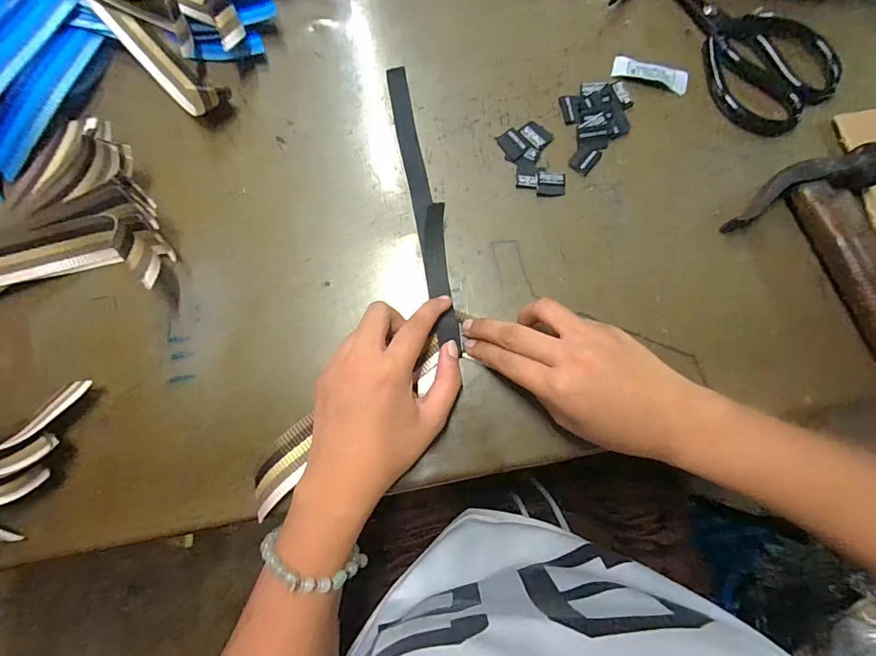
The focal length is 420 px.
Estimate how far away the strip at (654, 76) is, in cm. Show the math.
Edge pixels: (612, 65), (687, 84)
Real size ≈ 6.6 cm
Apparent size = √((687 − 612)² + (84 − 65)²) = 77 px
Distance from the camera = focal length × real size / apparent size = 420 × 6.6 / 77 = 36.0 cm
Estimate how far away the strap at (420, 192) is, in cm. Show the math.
Edge pixels: (400, 67), (453, 339)
Real size ≈ 21.5 cm
Apparent size = √((453 − 400)² + (339 − 67)²) = 277 px
Distance from the camera = focal length × real size / apparent size = 420 × 21.5 / 277 = 32.6 cm
